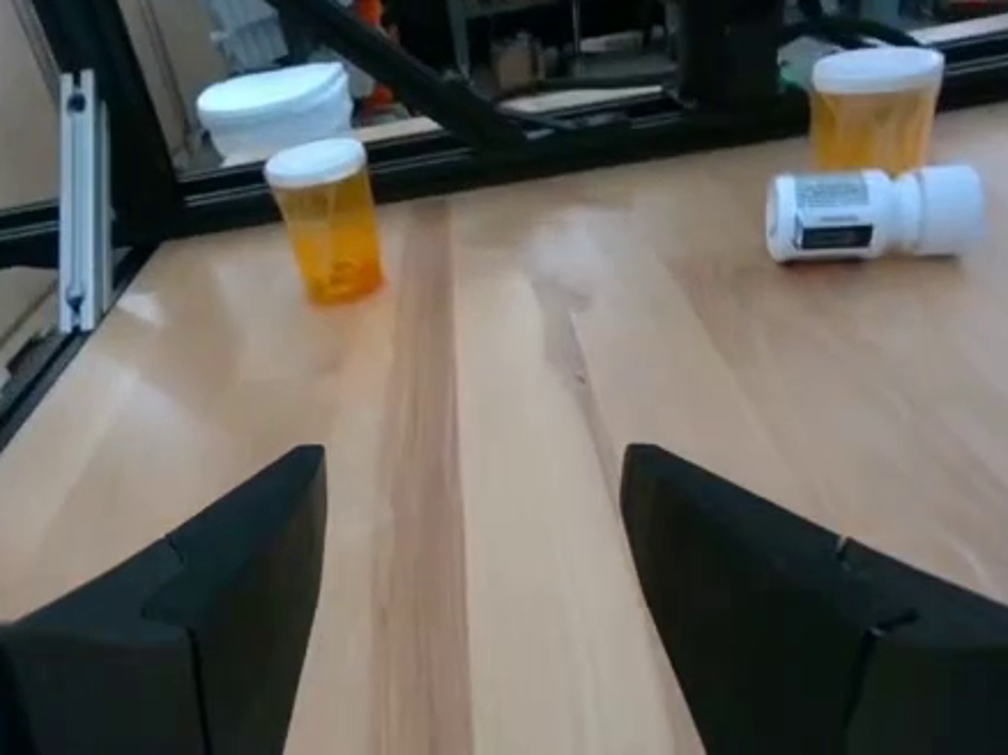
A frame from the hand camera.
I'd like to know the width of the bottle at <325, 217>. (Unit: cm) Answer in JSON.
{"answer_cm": 4.1}
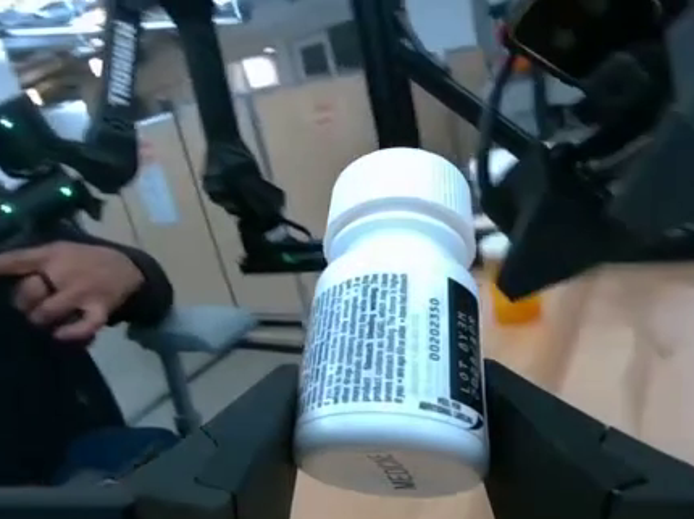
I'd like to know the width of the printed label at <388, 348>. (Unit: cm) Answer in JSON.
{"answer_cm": 3.1}
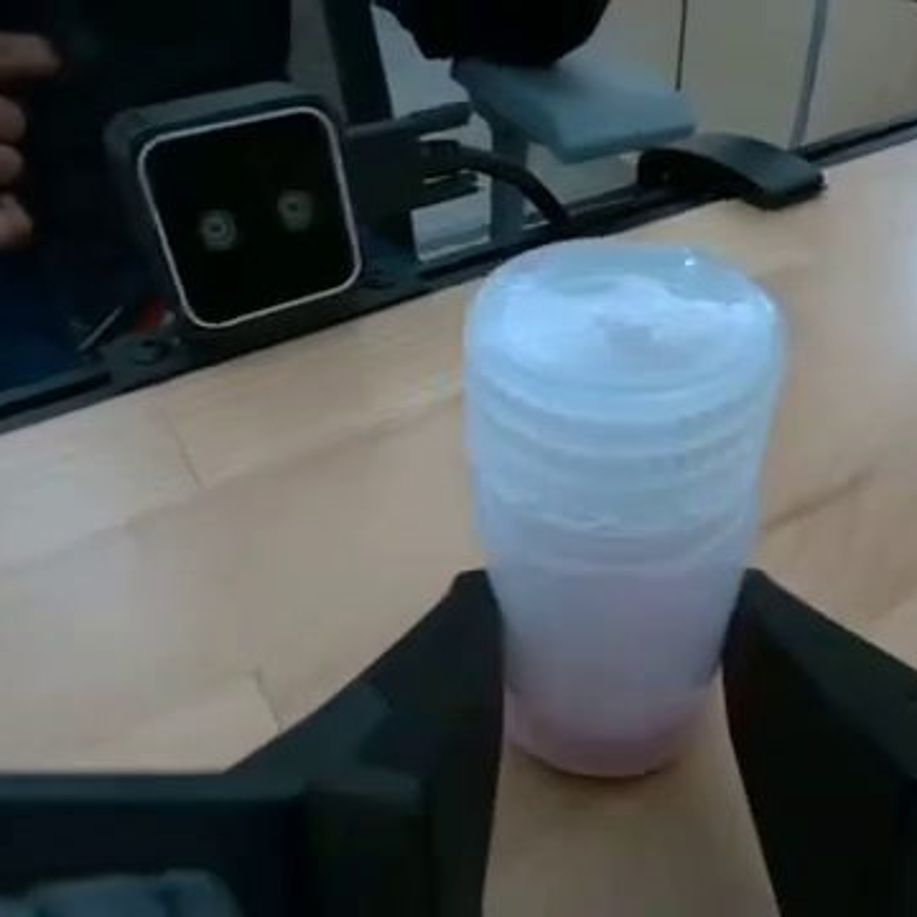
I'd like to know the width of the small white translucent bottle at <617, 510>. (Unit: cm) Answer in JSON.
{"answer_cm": 3.1}
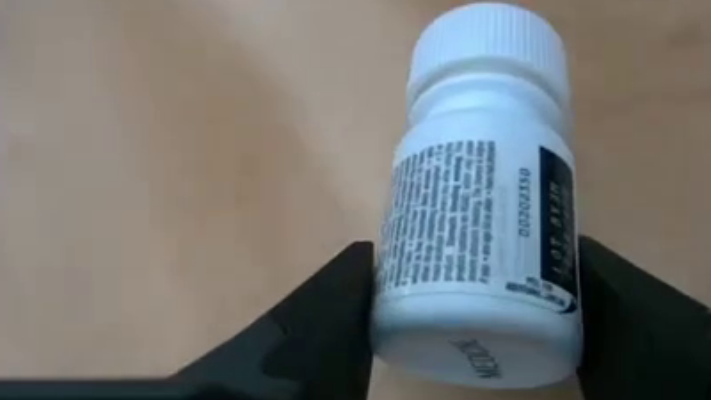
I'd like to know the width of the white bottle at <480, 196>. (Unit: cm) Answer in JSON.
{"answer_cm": 3.2}
